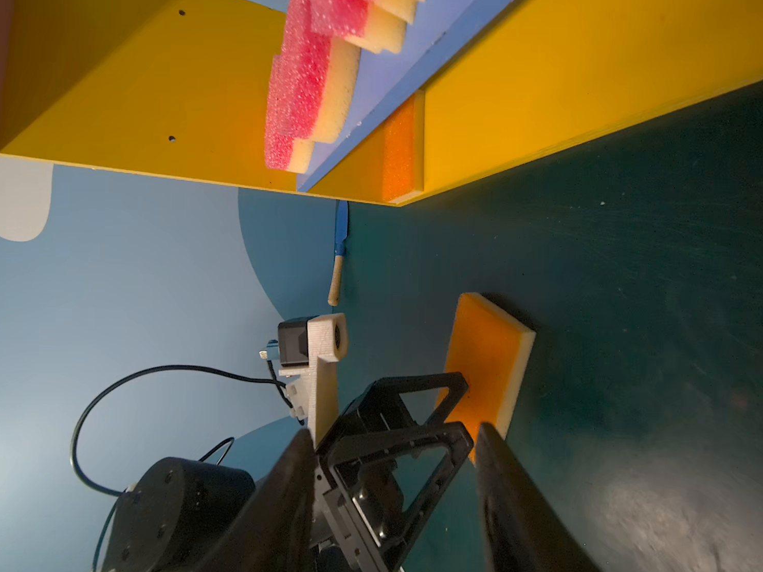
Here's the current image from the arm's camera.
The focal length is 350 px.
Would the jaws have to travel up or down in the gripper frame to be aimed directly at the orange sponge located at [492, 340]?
down
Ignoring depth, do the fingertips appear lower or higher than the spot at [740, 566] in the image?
higher
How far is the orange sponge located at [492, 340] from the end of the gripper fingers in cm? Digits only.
19.6
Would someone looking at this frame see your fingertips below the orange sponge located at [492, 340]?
yes
